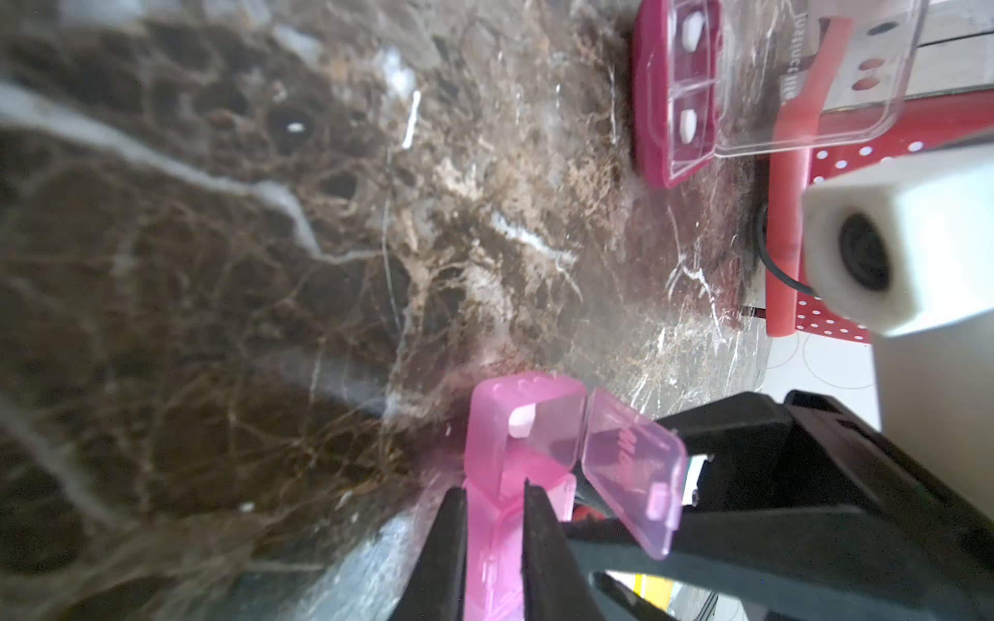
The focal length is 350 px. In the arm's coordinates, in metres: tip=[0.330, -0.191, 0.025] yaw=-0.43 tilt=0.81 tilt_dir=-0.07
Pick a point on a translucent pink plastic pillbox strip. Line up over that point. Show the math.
Translucent pink plastic pillbox strip: at (499, 429)
Where the gripper would land: (492, 507)
Offset right in the image: about 0.002 m
Offset up in the image: about 0.021 m
Image right, in the arm's axes = (cos(yaw), sin(yaw)) = (cos(-0.43), sin(-0.43)) = (0.909, -0.417)
Image up, in the arm's axes = (-sin(yaw), cos(yaw)) = (0.417, 0.909)
Move = offset right * image right + offset up * image up = 0.002 * (0.909, -0.417) + 0.021 * (0.417, 0.909) = (0.011, 0.018) m
New position = tip + move = (0.330, -0.191) + (0.011, 0.018) = (0.341, -0.173) m
Length of the move = sqrt(0.011^2 + 0.018^2) = 0.021 m
Lined up before moving (within 0.02 m)? 0.021 >= 0.02, so no
